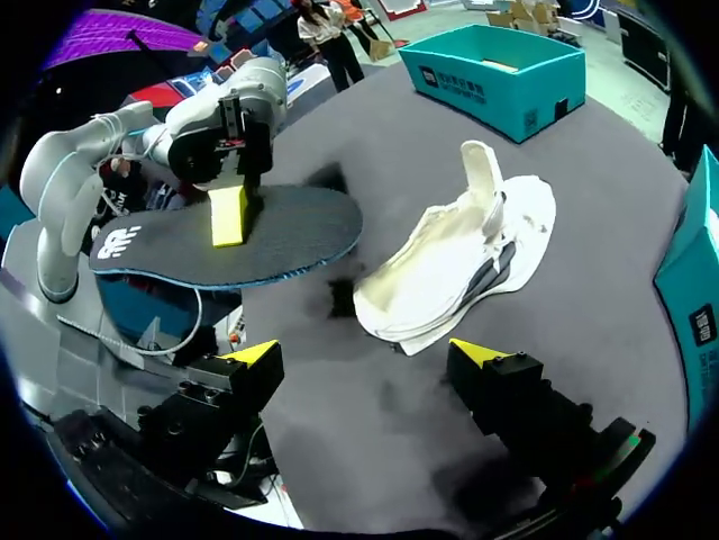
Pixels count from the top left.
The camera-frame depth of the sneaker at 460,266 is 192 millimetres.
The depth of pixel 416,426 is 225 millimetres.
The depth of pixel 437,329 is 244 millimetres.
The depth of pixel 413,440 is 217 millimetres.
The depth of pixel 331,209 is 166 millimetres.
